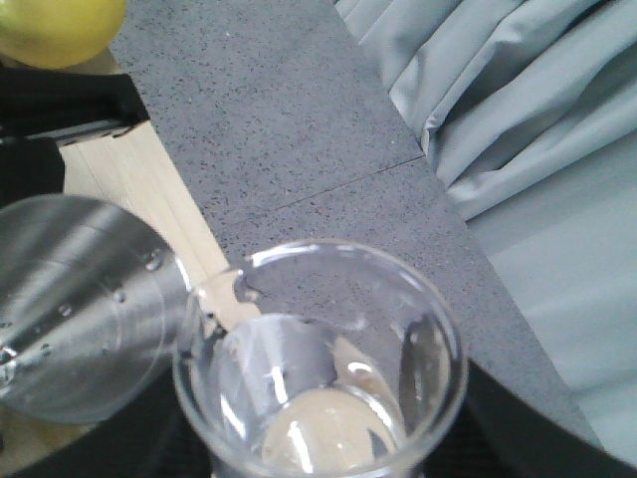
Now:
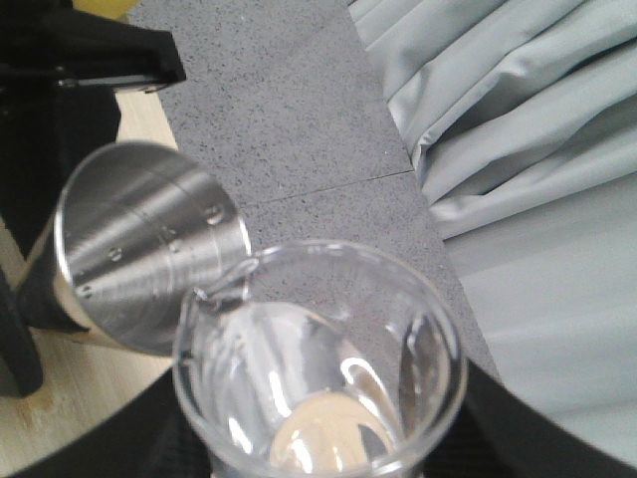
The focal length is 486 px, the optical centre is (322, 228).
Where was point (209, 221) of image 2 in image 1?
moved
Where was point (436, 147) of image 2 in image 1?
[444, 129]
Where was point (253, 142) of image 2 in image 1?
[253, 153]
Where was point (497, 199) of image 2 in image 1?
[513, 171]
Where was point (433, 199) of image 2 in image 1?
[449, 181]
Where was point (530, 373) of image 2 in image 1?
[576, 344]
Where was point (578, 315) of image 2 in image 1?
[617, 277]
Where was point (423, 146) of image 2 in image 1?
[430, 130]
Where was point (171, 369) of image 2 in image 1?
on the gripper
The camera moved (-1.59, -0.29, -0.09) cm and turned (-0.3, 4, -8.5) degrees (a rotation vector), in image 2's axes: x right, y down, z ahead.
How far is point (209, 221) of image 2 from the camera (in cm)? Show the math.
Match in image 1: it moved, so can't triangulate
Depth by eye ≈ 12.0 cm
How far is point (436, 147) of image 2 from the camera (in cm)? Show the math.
Match in image 1: (444, 129)
Lens distortion: small
Corrected for the turn = (444, 129) rotated by (0.3, -4, 8.5) degrees = (422, 144)
Shift in x = 422 − 436 = -14 px
Pixels from centre = 422 − 322 = 100 px
Depth = (focal length × move right − pixels from centre × move ahead) / shift = (486 × (-1.59) − 100 × (-0.09)) / (-14) = (-772.74 − (-9)) / (-14) = -763.74 / (-14) = 54.6 cm
